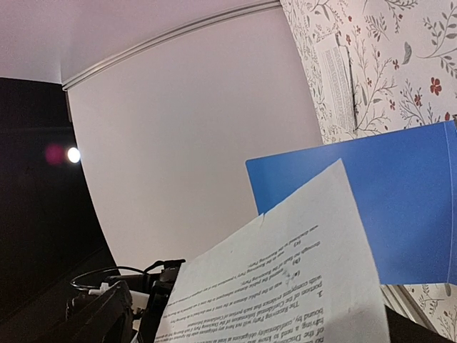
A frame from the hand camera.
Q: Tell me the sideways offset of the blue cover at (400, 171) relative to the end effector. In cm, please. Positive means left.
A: -15.2
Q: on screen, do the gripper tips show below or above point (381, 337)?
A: Above.
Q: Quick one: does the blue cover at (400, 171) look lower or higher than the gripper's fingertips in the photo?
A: Higher.
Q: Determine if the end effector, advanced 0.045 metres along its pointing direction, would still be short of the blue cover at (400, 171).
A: Yes.
